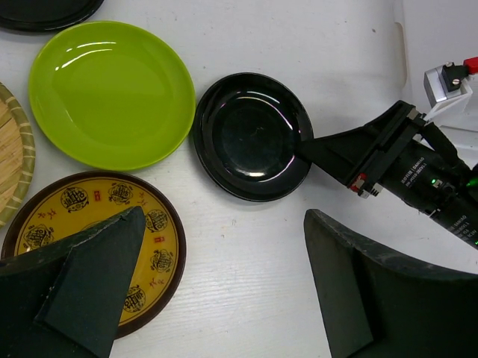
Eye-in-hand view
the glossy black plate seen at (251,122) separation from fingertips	21.6 centimeters
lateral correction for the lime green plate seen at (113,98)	left 11.5 centimeters
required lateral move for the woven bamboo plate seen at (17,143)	left
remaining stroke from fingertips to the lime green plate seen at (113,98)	16.7 centimeters
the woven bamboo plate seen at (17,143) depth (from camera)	24.5 centimeters
